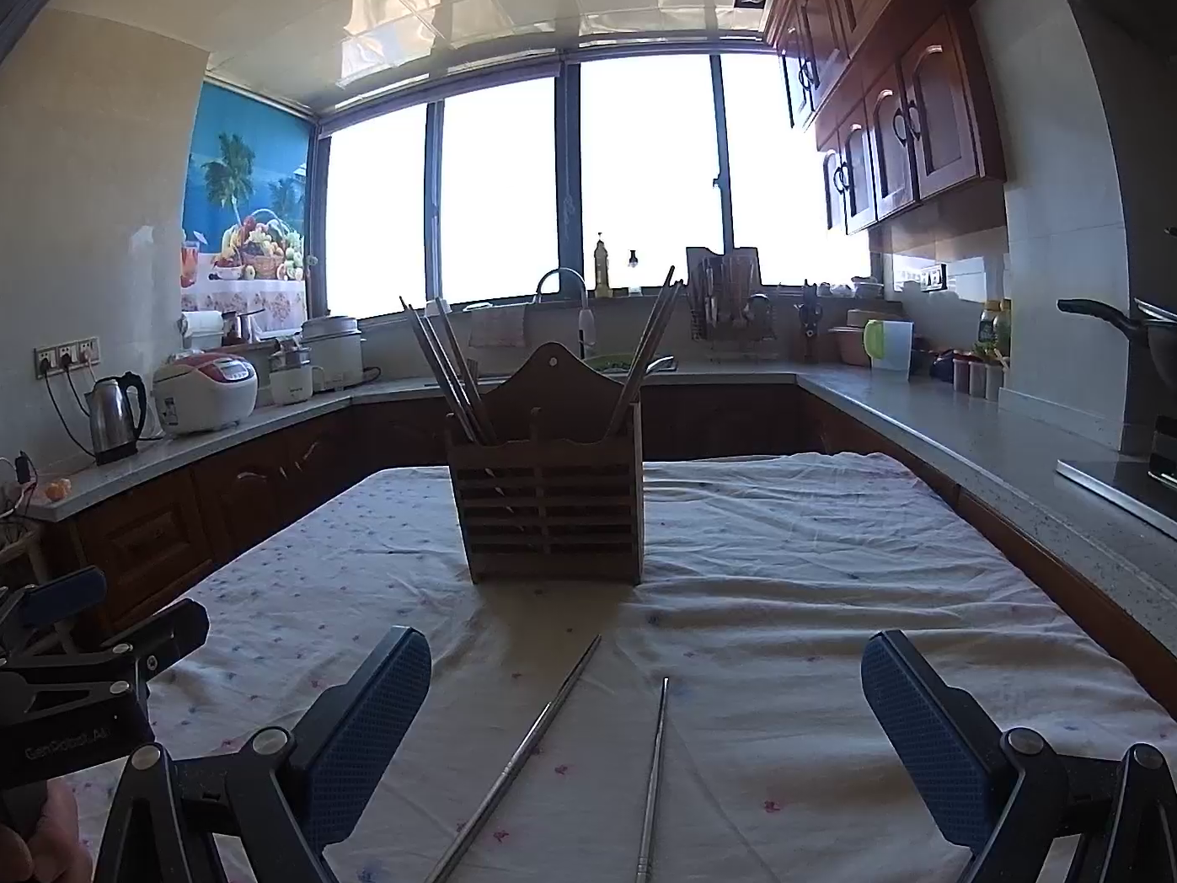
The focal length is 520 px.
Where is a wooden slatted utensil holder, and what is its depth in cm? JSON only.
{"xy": [549, 500], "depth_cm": 38.1}
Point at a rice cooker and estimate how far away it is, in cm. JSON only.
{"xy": [208, 391], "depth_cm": 97.4}
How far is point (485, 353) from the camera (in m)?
1.959
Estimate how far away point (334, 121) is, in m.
1.812
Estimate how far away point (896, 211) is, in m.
1.120
